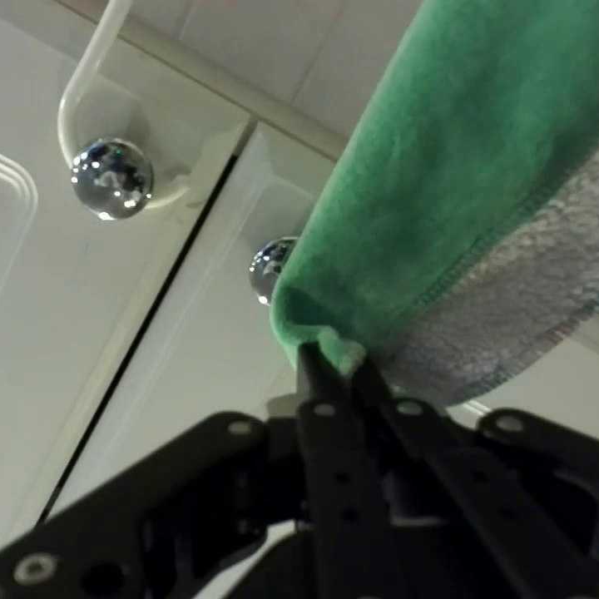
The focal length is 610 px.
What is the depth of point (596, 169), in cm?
13.2
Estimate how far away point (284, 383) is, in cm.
28.4
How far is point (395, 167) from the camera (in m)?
0.14
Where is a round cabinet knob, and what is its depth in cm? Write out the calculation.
Location: (113, 178)
Opposite edges: (86, 148), (141, 209)
Size in pixels = sqrt((141 - 86)^2 + (209 - 148)^2) = 82 px
Actual size ≈ 3.1 cm
Distance from the camera = focal length * actual size / size in pixels = 610 * 3.1 / 82 = 23.1 cm
